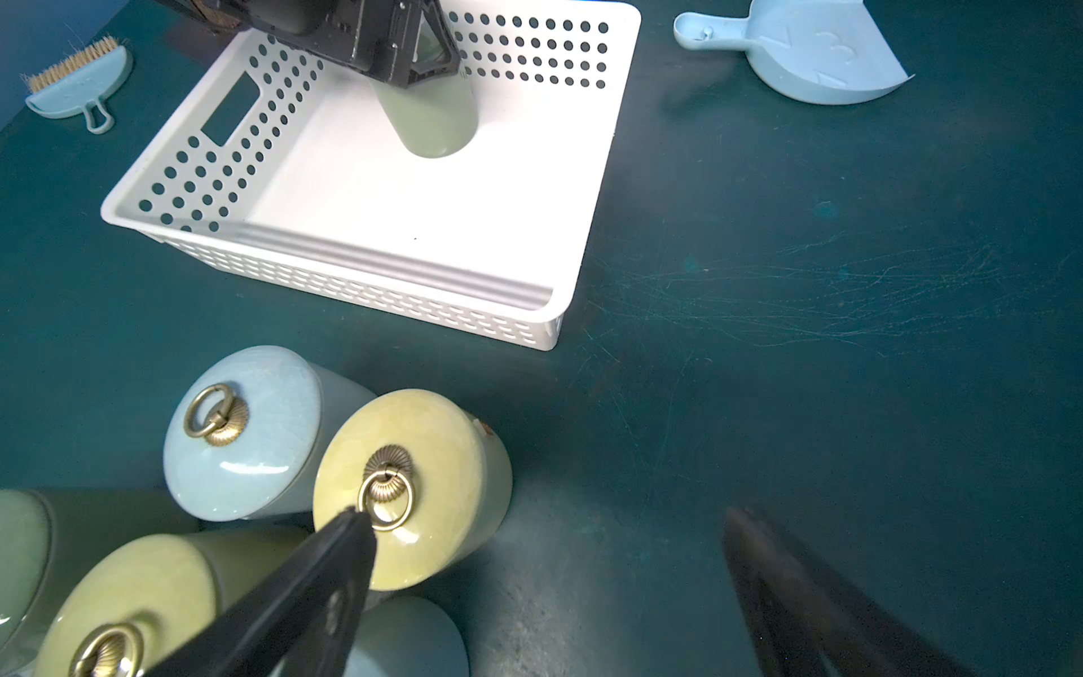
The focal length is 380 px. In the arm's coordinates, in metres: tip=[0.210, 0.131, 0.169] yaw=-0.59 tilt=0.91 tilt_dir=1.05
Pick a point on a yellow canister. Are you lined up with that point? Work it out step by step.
Yellow canister: pixel (415, 464)
Going straight down, the gripper lands at: (567, 527)
Offset right in the image ~ -0.066 m
Offset up in the image ~ 0.025 m
Image right, in the arm's axes = (cos(yaw), sin(yaw)) = (cos(-0.59), sin(-0.59)) = (0.831, -0.556)
Image up, in the arm's axes = (-sin(yaw), cos(yaw)) = (0.556, 0.831)
Move = offset right * image right + offset up * image up = -0.066 * (0.831, -0.556) + 0.025 * (0.556, 0.831) = (-0.041, 0.057) m
Target = tip + move = (0.210, 0.131) + (-0.041, 0.057) = (0.169, 0.188) m
Length of the move = sqrt((-0.041)**2 + 0.057**2) = 0.070 m
Lined up (within 0.02 m)? 0.070 >= 0.02, so no
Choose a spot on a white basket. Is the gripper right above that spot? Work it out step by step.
White basket: pixel (310, 207)
Going straight down, the gripper lands at: (567, 527)
Offset right in the image ~ -0.235 m
Offset up in the image ~ 0.249 m
Image right, in the arm's axes = (cos(yaw), sin(yaw)) = (cos(-0.59), sin(-0.59)) = (0.831, -0.556)
Image up, in the arm's axes = (-sin(yaw), cos(yaw)) = (0.556, 0.831)
Move = offset right * image right + offset up * image up = -0.235 * (0.831, -0.556) + 0.249 * (0.556, 0.831) = (-0.057, 0.338) m
Target = tip + move = (0.210, 0.131) + (-0.057, 0.338) = (0.153, 0.469) m
Length of the move = sqrt((-0.057)**2 + 0.338**2) = 0.343 m
Lined up (within 0.02 m)? 0.343 >= 0.02, so no
